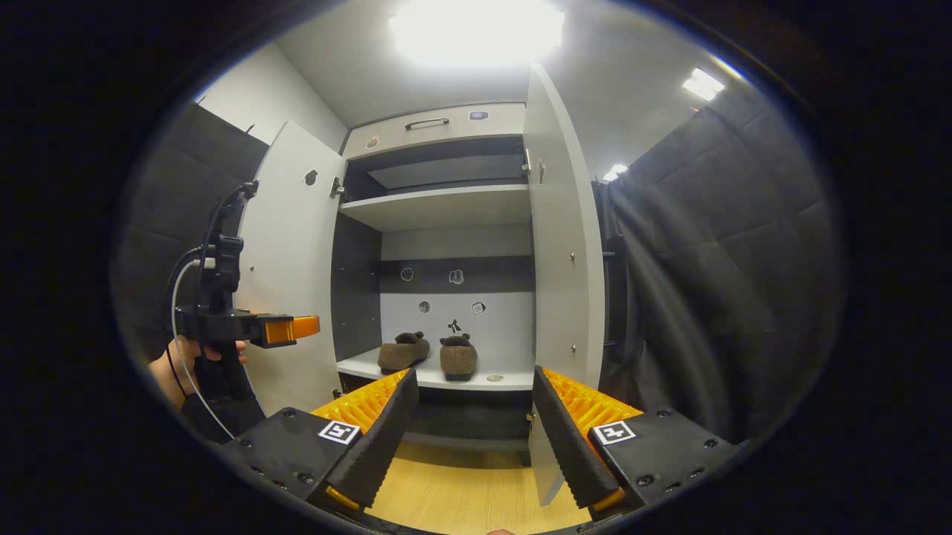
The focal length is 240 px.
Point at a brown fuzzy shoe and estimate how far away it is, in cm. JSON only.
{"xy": [457, 351], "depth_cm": 46.1}
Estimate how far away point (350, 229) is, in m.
0.610
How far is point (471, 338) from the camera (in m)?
0.726
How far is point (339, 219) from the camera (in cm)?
54.9
